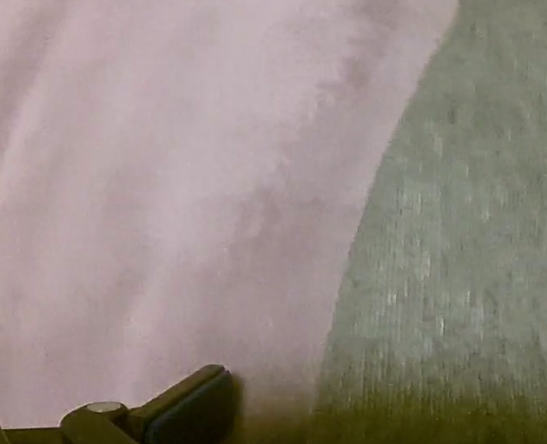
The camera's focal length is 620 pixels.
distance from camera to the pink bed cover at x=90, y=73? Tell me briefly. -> 21 centimeters.
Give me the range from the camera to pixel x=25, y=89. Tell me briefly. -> 21 centimeters or so.
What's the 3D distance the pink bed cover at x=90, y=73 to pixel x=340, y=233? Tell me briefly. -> approx 11 centimeters
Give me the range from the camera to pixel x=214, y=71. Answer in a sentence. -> It's roughly 21 centimeters from the lens.
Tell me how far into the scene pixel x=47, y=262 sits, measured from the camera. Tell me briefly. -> Somewhere near 17 centimeters.
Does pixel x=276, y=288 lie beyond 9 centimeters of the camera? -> Yes.
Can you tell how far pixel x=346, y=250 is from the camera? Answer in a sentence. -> That's 17 centimeters.
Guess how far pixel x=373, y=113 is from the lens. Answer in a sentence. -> It's roughly 20 centimeters from the lens.
